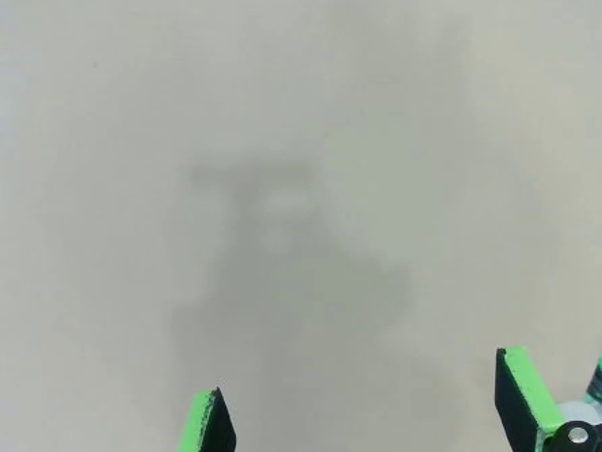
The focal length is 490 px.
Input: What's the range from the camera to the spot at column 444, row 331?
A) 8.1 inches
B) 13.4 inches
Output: B) 13.4 inches
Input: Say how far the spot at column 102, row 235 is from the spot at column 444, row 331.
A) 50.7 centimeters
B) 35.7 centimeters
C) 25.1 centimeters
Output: C) 25.1 centimeters
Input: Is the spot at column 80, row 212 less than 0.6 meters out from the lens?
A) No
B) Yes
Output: B) Yes
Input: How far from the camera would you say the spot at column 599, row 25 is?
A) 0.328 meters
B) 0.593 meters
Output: A) 0.328 meters
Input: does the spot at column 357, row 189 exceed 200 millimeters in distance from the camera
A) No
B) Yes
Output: B) Yes
